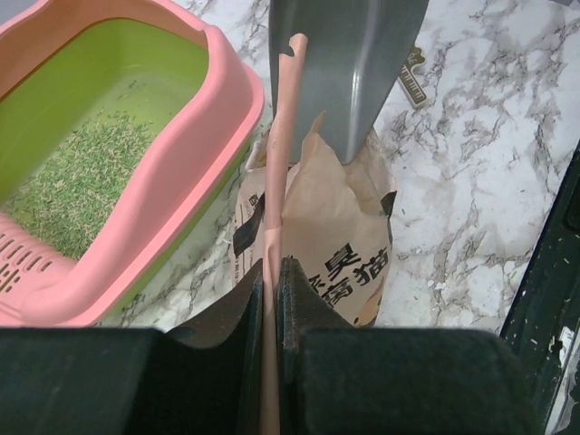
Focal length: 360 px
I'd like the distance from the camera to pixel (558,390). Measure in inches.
Somewhere near 13.6 in.
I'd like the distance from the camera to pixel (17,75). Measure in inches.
Somewhere near 15.9 in.
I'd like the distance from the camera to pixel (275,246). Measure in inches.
Somewhere near 5.4 in.
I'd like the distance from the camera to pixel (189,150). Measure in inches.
Somewhere near 12.8 in.
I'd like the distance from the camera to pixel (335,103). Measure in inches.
Somewhere near 8.4 in.
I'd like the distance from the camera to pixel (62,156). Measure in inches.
Somewhere near 18.4 in.
